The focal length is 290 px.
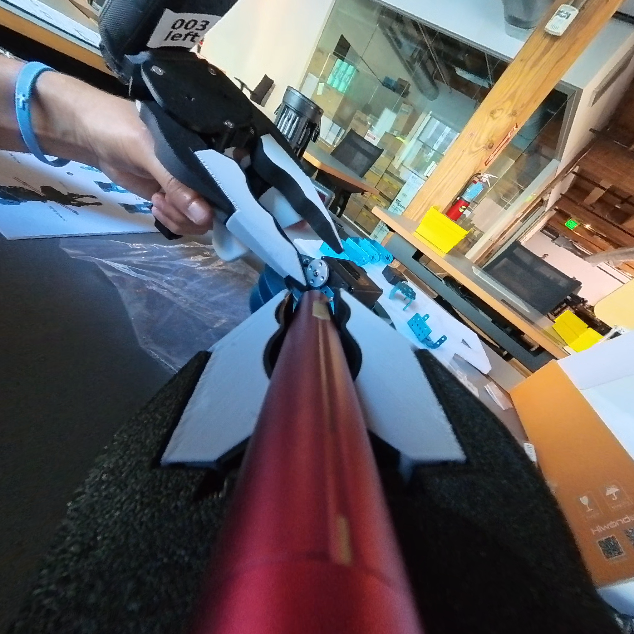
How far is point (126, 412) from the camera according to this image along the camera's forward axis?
0.522 feet

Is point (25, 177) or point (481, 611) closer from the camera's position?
point (481, 611)

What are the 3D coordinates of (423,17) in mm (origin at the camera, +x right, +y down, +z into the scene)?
(1311, -3667, 3586)

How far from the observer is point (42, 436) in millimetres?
133

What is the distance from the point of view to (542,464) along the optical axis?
1.124ft

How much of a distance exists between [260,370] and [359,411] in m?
0.034

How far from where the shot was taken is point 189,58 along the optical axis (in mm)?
188

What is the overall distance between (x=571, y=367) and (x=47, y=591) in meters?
0.539

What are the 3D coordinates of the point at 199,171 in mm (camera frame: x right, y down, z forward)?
(-67, -83, 165)

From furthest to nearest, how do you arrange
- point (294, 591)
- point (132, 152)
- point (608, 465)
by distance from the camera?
point (608, 465) → point (132, 152) → point (294, 591)

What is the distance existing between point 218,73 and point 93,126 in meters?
0.097

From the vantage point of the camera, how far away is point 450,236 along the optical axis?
1367mm

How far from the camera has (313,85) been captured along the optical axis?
464.3 centimetres

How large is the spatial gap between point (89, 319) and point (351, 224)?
4475 mm

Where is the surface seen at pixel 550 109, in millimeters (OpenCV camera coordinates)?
(2564, -2272, 3192)

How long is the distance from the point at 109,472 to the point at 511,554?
7.7cm

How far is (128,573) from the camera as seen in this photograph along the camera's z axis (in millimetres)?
43

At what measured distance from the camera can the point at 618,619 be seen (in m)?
0.216

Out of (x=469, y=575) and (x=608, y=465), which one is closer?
(x=469, y=575)

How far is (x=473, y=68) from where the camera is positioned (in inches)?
142.19

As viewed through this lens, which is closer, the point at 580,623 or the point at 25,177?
the point at 580,623

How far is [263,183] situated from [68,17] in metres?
1.280

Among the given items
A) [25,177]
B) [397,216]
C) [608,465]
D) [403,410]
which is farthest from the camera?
[397,216]
